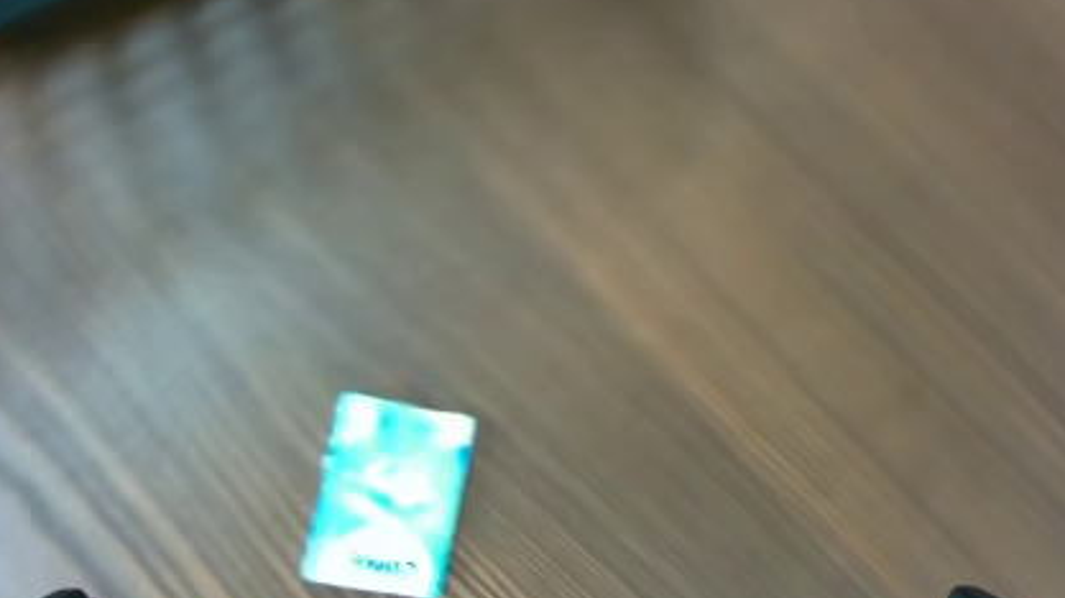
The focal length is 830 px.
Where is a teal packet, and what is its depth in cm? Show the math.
Position in the image: (386, 494)
Edges: (371, 590), (407, 405)
Size in the image = √((407 − 371)² + (590 − 405)²) = 188 px
Physical size ≈ 7.3 cm
Depth = focal length × physical size / size in the image = 830 × 7.3 / 188 = 32.2 cm
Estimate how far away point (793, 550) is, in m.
0.39
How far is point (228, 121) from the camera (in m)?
0.37
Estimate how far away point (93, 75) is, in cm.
35.5
